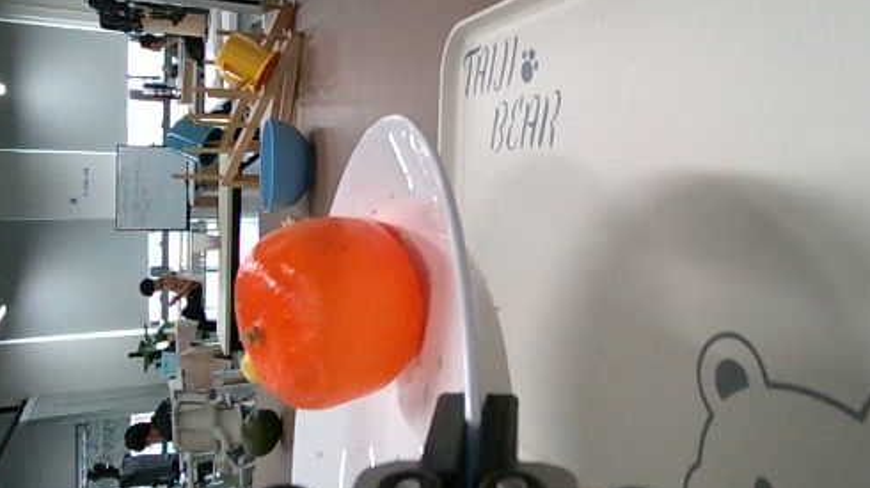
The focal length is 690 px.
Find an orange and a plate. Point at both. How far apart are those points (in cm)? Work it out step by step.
Orange: at (331, 309), depth ≈ 23.0 cm
Plate: at (393, 183), depth ≈ 25.3 cm
Gap across the image ≈ 4.5 cm
Depth gap = 25.3 - 23.0 = 2.3 cm
Straight-line distance = √(gap across the image² + depth gap²) = √(4.5² + 2.3²) = 5.1 cm
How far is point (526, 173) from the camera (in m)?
0.389
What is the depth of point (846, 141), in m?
0.207
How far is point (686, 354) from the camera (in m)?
0.267
